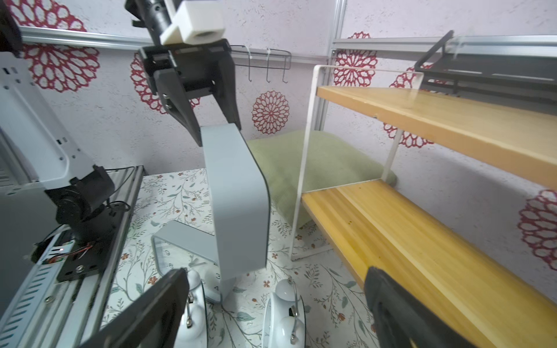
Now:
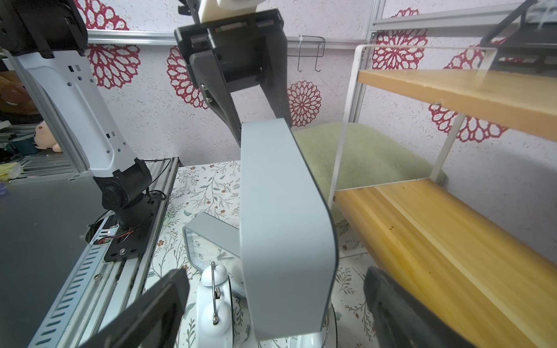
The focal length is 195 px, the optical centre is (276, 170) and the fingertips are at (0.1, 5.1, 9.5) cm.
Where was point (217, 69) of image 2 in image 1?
[178, 83]
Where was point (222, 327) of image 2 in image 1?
[196, 330]
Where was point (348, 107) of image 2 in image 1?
[309, 117]
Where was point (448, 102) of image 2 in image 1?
[381, 116]
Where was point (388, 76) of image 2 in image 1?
[339, 93]
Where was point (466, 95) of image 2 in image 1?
[393, 111]
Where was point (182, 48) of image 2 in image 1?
[146, 64]
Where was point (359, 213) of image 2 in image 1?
[323, 212]
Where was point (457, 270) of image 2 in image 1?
[400, 253]
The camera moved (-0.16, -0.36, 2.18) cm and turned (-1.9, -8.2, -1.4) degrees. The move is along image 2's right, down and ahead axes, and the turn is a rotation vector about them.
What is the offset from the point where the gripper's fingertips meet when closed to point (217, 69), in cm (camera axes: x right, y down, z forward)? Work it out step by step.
Match in image 1: (178, 83)
Lens distortion: small
With the camera's turn undone = (178, 83) rotated by (1.9, 8.2, 1.4) degrees = (212, 78)
Disparity in y = 78 − 69 = 9 px, too small to triangulate
Depth ≈ 16.4 cm
Right of the camera ≈ -4.9 cm
Down from the camera ≈ -7.9 cm
From the fingertips = (right, down, depth) − fingertips = (-4.9, -7.9, 16.4) − (0.1, 5.1, 9.5) = (-5.0, -13.0, 6.9) cm
If I closed now, would that point be between the fingertips? no
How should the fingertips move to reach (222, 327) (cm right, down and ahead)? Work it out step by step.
Match in image 1: (196, 330)
Lens distortion: small
With the camera's turn undone = (196, 330) rotated by (1.9, 8.2, 1.4) degrees = (225, 311)
Disparity in y = 311 − 327 = -16 px
Pixels from centre = 311 − 170 = 141 px
Depth = (focal length × move down − pixels from centre × move ahead) ÷ disparity = (195 × (-0.36) − 141 × 2.18) ÷ (-16) = (-70.2 − 307.38) ÷ (-16) = -377.58 ÷ (-16) = 23.6 cm
Right of the camera ≈ -6.5 cm
Down from the camera ≈ 17.8 cm
From the fingertips = (right, down, depth) − fingertips = (-6.5, 17.8, 23.6) − (0.1, 5.1, 9.5) = (-6.6, 12.7, 14.1) cm
If I closed now, would that point be between the fingertips? no
